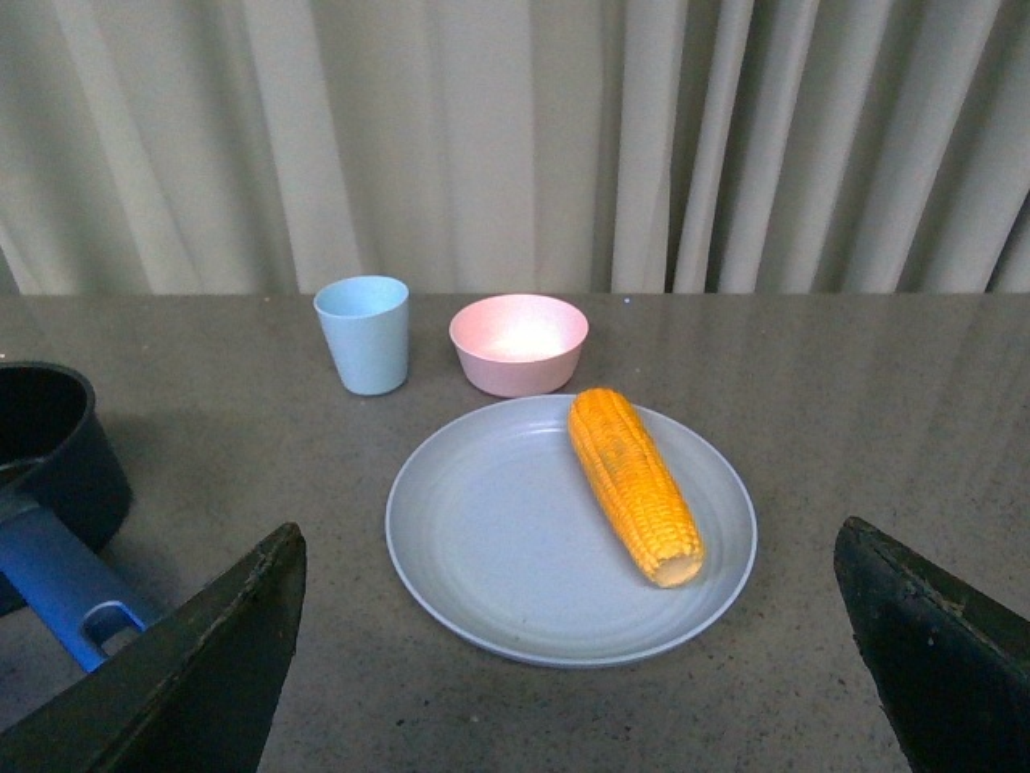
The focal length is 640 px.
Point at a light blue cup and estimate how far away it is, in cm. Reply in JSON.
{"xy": [366, 369], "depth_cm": 53.3}
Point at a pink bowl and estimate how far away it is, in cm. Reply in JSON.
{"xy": [517, 342], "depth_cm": 60.7}
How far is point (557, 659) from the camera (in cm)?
31.8
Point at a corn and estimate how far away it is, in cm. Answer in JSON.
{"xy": [634, 487], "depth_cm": 38.2}
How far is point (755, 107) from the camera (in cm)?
60.8
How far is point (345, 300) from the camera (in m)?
0.55
